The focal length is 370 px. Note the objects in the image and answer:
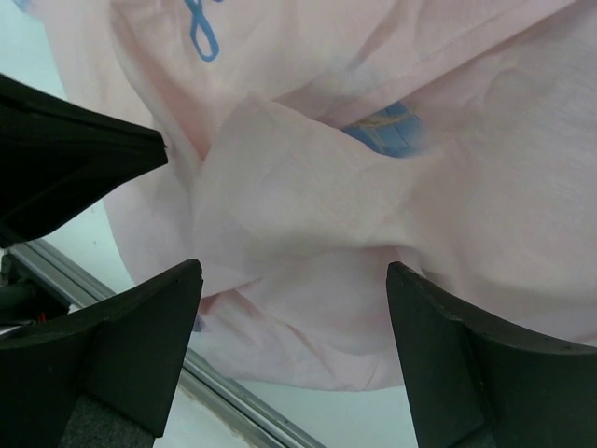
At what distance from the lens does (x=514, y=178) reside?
177 millimetres

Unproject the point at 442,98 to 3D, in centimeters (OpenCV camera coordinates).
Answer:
(6.4, -5.8, 17.2)

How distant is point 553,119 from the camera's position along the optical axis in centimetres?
16.2

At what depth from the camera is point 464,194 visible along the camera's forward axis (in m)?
0.19

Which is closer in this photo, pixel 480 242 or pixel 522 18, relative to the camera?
pixel 522 18

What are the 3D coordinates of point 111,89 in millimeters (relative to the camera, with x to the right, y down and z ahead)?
(-141, -95, 261)

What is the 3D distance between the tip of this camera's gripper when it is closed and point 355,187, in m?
0.04

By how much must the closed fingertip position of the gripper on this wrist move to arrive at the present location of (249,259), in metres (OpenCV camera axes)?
(-0.022, -0.001, 0.027)

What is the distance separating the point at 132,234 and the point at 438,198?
0.676ft

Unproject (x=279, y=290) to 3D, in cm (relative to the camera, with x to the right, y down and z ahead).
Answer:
(-1.8, 4.7, 24.7)

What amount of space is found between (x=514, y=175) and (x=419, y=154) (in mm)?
46

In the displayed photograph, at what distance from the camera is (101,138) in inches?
6.75

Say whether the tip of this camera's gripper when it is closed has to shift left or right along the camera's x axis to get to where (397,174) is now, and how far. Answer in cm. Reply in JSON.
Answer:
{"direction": "right", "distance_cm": 4.4}

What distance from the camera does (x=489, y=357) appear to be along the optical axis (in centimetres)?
6.4

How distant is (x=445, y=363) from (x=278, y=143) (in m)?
0.11

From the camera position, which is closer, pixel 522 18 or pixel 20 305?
pixel 522 18

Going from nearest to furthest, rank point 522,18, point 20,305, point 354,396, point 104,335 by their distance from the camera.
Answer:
1. point 104,335
2. point 522,18
3. point 354,396
4. point 20,305

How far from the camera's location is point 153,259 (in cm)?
25.4

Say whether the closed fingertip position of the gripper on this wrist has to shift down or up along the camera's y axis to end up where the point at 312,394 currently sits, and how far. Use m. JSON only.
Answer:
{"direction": "down", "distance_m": 0.130}

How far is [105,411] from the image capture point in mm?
79

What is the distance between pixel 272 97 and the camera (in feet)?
0.64

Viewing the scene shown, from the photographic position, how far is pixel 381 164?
152 mm

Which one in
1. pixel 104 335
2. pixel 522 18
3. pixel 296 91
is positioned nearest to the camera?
pixel 104 335

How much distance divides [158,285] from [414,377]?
82mm

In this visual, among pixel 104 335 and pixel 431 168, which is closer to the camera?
pixel 104 335

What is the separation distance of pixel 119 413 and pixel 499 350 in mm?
83
